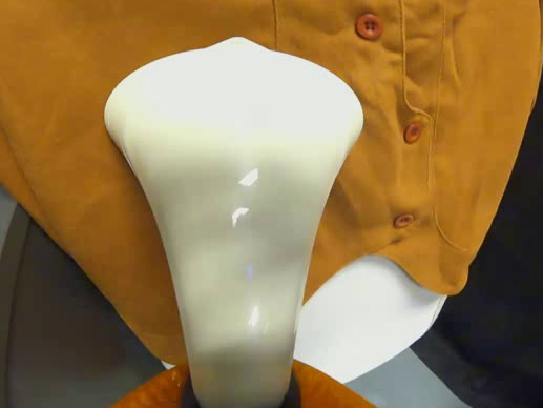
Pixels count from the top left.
camera-to-spot at <23, 52> distance: 100mm.
sensor-to-spot at <446, 210> distance: 229mm.
nearest pick (the button placket at <394, 57>, the spot at <357, 185>): The button placket at <394, 57>.
viewer distance to the spot at <97, 17>: 105mm.
deeper object, the spot at <375, 271> vs the spot at <394, 198>: The spot at <375, 271>.
camera depth of the spot at <444, 253>: 256mm.
direct distance the button placket at <394, 57>–the spot at <444, 253>: 185mm.
